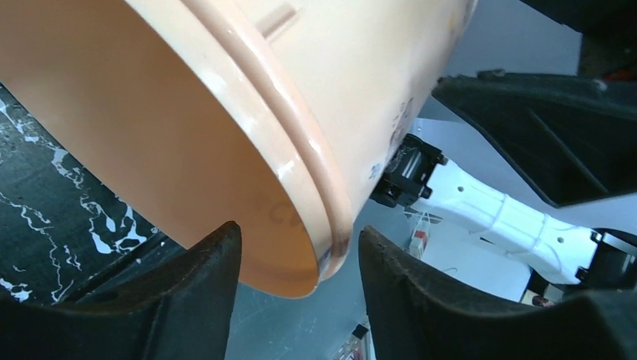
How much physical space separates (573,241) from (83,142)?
487 millimetres

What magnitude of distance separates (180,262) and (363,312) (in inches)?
30.72

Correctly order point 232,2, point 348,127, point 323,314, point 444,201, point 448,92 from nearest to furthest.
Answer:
point 232,2 < point 348,127 < point 448,92 < point 444,201 < point 323,314

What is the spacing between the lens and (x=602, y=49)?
0.609 ft

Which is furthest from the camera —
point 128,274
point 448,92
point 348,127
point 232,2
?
point 128,274

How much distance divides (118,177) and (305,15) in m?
0.214

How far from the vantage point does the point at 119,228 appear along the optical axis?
0.309 m

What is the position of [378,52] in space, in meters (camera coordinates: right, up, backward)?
(0.020, 0.043, -0.122)

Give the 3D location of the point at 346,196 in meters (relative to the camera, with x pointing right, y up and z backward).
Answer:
(0.009, -0.006, -0.122)

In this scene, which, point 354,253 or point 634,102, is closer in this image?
point 634,102

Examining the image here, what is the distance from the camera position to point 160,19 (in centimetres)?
7.6

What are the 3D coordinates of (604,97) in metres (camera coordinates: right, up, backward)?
(0.098, 0.028, -0.127)

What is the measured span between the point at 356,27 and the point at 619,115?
0.095 m

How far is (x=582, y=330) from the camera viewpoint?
0.035 metres

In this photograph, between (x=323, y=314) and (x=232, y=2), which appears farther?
(x=323, y=314)

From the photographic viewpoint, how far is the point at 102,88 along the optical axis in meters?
0.220

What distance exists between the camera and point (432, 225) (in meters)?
0.912

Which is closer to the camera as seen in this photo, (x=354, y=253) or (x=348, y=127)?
(x=348, y=127)

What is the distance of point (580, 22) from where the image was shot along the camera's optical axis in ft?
0.655

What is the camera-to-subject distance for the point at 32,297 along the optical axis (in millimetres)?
268

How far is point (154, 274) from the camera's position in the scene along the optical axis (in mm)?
89

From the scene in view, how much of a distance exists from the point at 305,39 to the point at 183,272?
70 mm

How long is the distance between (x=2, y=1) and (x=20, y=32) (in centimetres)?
1.5
